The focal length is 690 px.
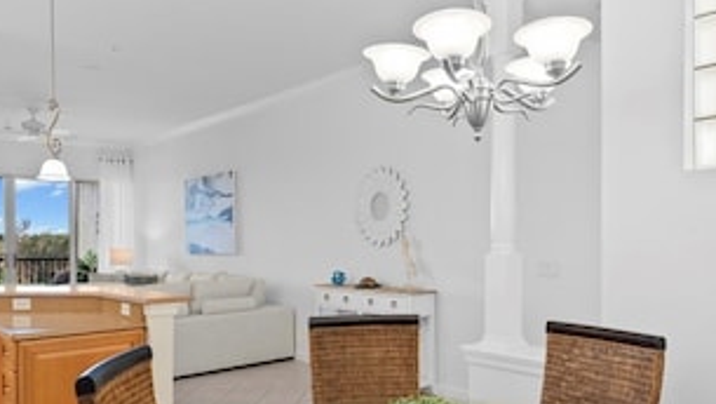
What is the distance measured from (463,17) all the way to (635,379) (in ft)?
4.14

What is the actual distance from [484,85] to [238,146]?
6.54 metres

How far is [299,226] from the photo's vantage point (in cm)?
740

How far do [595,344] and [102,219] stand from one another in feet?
31.1

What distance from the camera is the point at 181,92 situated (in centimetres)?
737

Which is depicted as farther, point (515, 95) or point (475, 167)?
point (475, 167)

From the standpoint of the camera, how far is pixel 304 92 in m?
7.27

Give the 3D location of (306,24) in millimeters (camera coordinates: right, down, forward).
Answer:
(-368, -1275, 5103)

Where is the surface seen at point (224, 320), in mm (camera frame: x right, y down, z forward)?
(-1273, 1144, 6544)

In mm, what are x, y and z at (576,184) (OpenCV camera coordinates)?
(1565, -118, 4886)

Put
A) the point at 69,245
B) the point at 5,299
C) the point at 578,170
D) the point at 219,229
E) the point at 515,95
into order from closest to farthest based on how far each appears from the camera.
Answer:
the point at 515,95, the point at 5,299, the point at 578,170, the point at 219,229, the point at 69,245

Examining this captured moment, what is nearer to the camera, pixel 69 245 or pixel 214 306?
pixel 214 306

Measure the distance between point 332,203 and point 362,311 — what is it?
1.44 metres

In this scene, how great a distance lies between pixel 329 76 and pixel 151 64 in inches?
64.5

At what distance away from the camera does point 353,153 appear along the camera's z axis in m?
6.67

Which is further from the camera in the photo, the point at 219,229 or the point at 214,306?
the point at 219,229

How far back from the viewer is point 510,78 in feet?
7.48

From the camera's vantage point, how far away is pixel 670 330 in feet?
8.36

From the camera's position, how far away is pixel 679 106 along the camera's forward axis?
2576mm

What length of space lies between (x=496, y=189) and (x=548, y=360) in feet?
3.53

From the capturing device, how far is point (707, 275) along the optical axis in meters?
2.44

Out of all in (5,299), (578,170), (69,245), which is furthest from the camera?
(69,245)

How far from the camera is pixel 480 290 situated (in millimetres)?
5367
